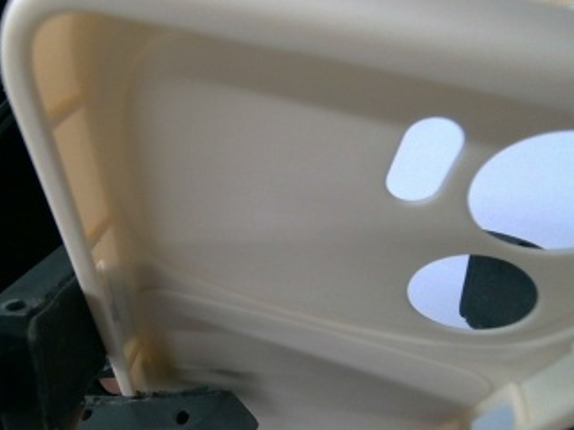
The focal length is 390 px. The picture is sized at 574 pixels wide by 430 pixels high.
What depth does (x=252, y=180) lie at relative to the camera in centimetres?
6.5

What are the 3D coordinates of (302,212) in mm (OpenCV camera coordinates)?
(2, 0, 67)

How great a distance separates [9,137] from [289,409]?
1038 mm

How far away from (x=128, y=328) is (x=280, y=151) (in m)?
0.054

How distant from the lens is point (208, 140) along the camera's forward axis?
0.062 meters

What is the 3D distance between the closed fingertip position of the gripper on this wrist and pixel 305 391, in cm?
4.1

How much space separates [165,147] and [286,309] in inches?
1.56

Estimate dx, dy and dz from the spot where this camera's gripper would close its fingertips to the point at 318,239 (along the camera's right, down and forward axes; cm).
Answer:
(0.6, -0.2, -4.3)

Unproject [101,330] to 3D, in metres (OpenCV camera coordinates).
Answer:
(-0.038, 0.024, 0.077)

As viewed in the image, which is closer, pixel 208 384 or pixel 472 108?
pixel 472 108

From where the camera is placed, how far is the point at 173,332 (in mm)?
87

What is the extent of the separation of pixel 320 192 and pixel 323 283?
2.0 cm

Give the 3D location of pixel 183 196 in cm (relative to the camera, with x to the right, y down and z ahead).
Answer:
(-1.9, -0.3, 6.9)

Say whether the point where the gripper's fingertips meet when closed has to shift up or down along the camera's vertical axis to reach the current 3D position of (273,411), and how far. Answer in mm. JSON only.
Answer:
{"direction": "down", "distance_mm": 44}

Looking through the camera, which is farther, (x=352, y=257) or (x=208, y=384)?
(x=208, y=384)

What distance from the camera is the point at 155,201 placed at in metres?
0.070

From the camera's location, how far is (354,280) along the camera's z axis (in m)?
0.074

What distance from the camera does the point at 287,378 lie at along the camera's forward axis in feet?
0.294

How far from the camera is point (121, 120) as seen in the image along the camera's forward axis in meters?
0.062

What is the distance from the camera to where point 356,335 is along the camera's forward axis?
0.262ft

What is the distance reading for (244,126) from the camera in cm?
6.0

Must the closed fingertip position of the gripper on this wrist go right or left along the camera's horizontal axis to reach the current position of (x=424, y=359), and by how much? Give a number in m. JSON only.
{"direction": "right", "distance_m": 0.028}

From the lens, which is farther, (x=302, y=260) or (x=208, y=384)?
(x=208, y=384)

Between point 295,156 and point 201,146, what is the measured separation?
0.015 metres
